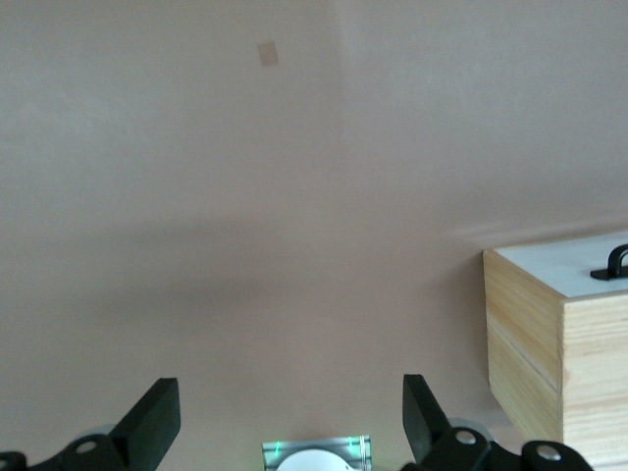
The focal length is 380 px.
The vertical component of the handle seen at <613, 263>'s offset from the gripper axis, in the wrist image, is 13 millimetres up.
The fingertips would draw level with the handle seen at <613, 263> after a forward move of 262 millimetres.
I need to move sideways to line up with the handle seen at <613, 263>, and the move is 343 millimetres right.
